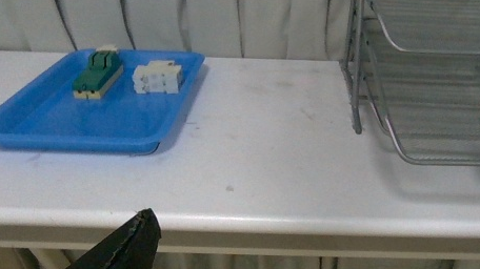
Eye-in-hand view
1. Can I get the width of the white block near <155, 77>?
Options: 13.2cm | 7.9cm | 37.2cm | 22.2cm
7.9cm
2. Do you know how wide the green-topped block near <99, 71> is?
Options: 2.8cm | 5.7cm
5.7cm
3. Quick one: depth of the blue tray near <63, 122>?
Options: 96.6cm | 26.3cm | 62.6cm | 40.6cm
62.6cm
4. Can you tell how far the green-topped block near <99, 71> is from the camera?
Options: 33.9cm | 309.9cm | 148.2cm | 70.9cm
70.9cm
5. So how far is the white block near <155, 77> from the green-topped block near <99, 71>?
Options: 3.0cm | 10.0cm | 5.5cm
10.0cm
